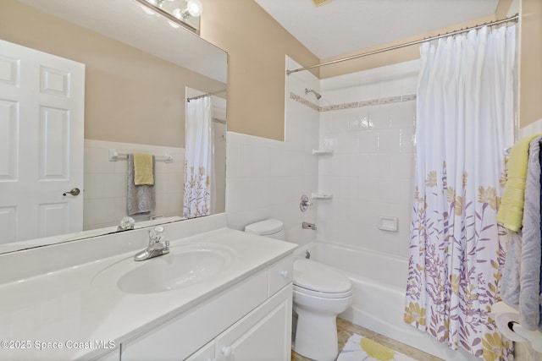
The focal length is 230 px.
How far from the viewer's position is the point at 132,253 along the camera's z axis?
1.02m

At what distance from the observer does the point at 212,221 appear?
1.40 meters

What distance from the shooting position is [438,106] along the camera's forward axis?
1665 mm

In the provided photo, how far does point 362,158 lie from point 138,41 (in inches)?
78.4

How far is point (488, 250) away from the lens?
142 centimetres

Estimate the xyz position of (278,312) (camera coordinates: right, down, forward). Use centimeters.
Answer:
(3, 62, 110)

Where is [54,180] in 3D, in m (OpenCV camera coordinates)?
(-0.80, 0.00, 0.86)

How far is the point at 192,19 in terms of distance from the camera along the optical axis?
129cm

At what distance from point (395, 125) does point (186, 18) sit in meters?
1.85

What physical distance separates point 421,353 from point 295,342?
2.79 feet

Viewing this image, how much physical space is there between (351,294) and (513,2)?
1.98 metres

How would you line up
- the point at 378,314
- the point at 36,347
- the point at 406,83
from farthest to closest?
the point at 406,83, the point at 378,314, the point at 36,347

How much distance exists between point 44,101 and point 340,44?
226cm

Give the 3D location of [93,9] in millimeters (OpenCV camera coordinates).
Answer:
(-721, -695, 952)

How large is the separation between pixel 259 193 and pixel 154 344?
1219 millimetres

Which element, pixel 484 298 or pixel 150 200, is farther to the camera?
pixel 484 298

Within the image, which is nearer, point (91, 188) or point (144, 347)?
point (144, 347)

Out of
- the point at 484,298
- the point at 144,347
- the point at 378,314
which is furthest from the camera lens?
the point at 378,314

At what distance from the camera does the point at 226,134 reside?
4.90ft

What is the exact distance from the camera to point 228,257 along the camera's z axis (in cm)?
103

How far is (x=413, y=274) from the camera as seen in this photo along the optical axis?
167 cm

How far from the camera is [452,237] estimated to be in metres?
1.53

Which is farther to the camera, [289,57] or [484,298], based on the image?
[289,57]
